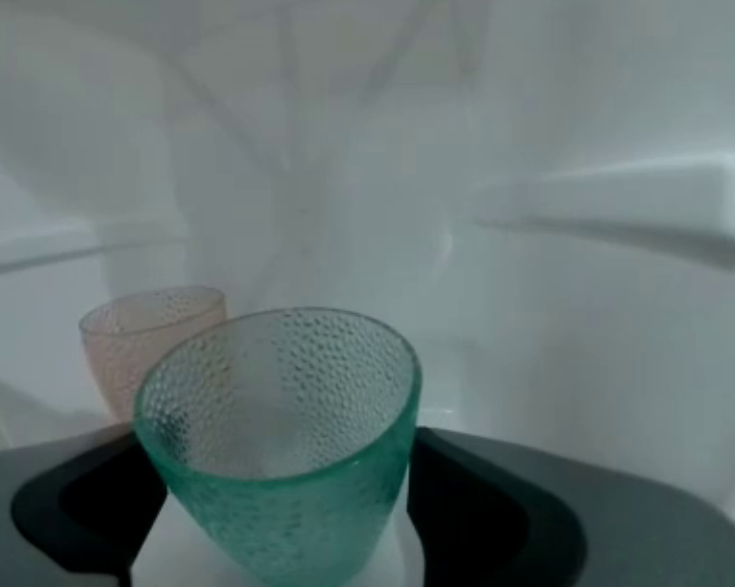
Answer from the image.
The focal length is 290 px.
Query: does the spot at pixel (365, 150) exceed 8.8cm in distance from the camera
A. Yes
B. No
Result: A.
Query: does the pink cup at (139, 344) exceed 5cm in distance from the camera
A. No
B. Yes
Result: B.
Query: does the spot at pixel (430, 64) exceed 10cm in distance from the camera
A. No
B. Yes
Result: B.
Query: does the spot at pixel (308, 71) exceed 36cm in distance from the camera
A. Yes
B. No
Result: B.
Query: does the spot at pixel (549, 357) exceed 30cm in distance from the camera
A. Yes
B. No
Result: B.
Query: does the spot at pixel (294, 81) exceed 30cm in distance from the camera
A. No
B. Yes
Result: A.
